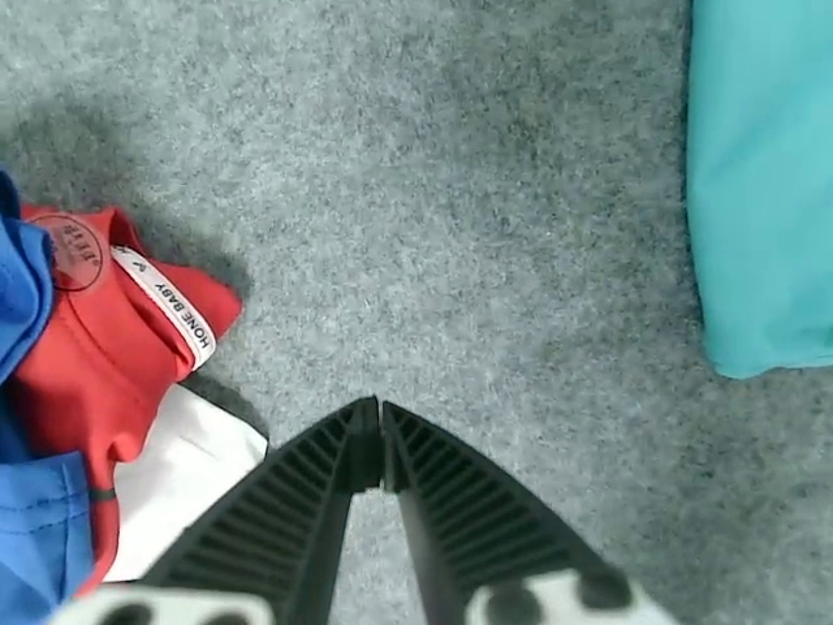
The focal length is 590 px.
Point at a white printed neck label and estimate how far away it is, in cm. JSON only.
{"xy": [162, 306], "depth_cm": 19.5}
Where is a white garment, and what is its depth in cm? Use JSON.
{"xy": [182, 481], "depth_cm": 21.7}
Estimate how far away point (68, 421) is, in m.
0.176
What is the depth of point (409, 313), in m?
0.226
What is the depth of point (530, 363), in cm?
22.7
